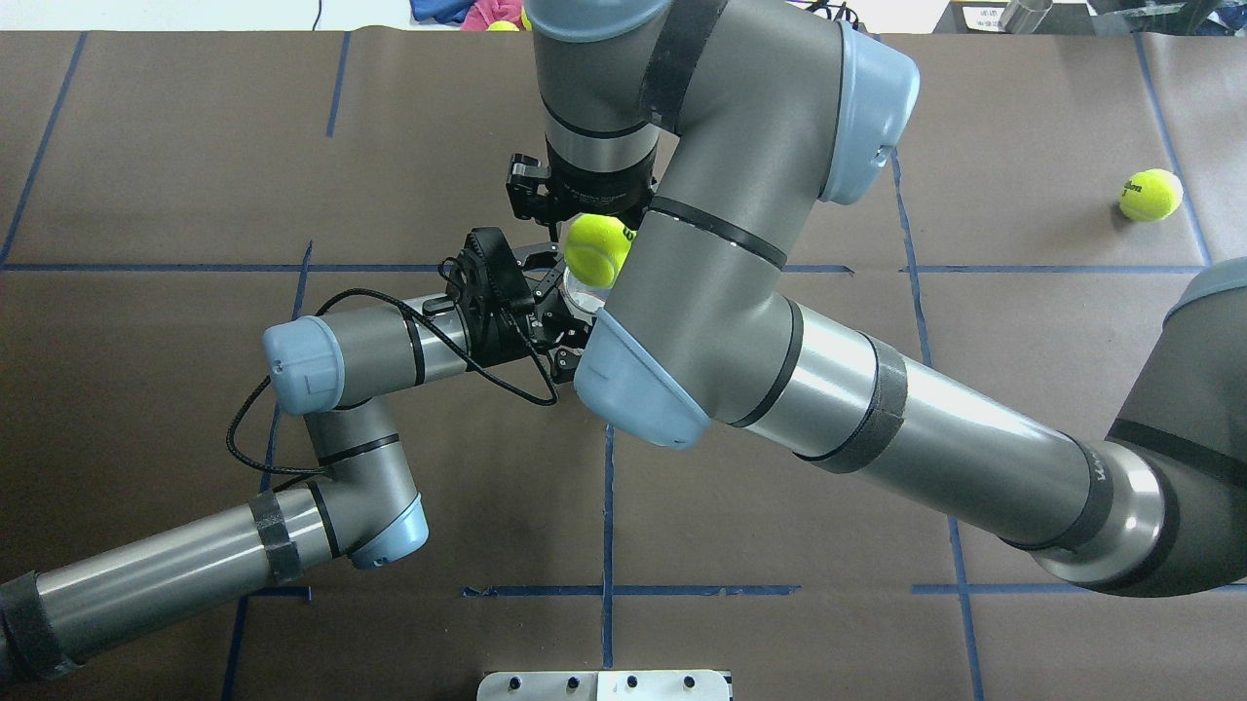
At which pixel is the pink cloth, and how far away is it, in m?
(485, 13), 1.159 m
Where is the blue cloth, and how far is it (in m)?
(453, 12), 1.172 m
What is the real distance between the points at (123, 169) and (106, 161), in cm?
3.0
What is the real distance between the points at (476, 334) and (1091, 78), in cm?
101.1
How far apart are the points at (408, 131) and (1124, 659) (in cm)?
109.4
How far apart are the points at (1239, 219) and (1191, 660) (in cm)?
59.7
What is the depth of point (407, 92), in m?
0.994
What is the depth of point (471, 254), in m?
0.554
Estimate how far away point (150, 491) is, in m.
0.790
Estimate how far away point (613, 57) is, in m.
0.322
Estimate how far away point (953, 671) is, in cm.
72.9
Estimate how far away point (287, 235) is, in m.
0.911
